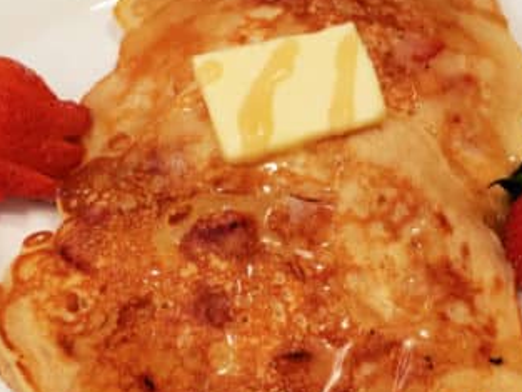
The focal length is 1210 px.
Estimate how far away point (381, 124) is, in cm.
29.6
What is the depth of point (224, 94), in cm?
29.2
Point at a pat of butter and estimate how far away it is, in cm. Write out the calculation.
Location: (289, 90)
Edges: (207, 105), (376, 74)
Span in pixels = √((376 - 207)² + (105 - 74)²) = 172 px
True span ≈ 4.1 cm
Distance = focal length × true span / span in pixels = 1210 × 4.1 / 172 = 28.8 cm
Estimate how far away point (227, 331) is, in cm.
27.4
